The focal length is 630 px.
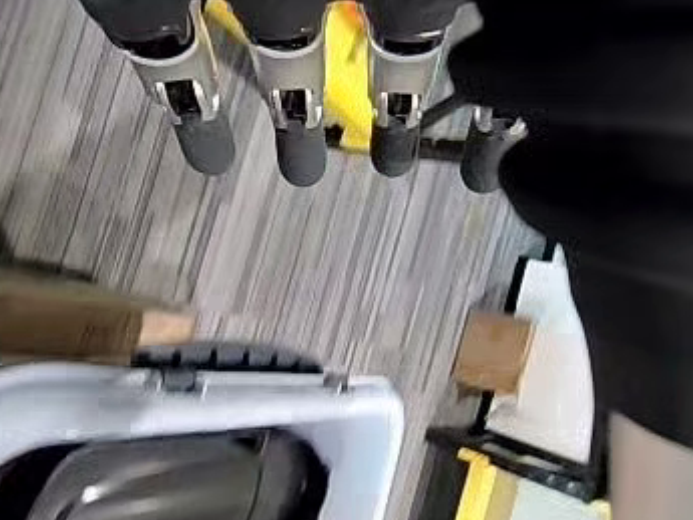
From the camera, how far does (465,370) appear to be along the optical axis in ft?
4.971

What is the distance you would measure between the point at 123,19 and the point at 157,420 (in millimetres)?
187

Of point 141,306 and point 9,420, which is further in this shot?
point 141,306

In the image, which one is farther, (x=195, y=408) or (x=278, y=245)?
(x=278, y=245)

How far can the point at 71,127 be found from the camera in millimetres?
665

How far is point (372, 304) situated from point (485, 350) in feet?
1.463

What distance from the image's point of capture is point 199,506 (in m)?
0.379

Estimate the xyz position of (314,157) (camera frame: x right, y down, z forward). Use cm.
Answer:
(-1.0, -3.0, 18.6)

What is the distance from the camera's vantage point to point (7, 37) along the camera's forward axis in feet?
1.972

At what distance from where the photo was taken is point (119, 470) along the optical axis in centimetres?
32.7

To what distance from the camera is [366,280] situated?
116.4 cm

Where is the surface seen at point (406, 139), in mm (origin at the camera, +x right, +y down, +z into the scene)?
(16, -33, 175)

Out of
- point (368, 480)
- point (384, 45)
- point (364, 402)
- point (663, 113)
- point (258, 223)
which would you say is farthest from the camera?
point (258, 223)

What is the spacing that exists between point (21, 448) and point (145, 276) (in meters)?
0.583

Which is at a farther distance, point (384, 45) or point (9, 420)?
point (9, 420)

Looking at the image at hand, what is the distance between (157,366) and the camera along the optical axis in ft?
0.870

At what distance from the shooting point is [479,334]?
5.005 feet

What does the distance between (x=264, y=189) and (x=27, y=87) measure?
13.81 inches

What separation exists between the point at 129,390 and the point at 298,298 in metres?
0.770

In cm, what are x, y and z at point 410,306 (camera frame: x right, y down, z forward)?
(13.5, 9.9, 131.9)

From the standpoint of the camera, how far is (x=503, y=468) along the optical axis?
1.423 m

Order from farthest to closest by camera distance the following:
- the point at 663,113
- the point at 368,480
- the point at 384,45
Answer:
the point at 368,480 > the point at 384,45 > the point at 663,113

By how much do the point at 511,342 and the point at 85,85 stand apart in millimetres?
1131
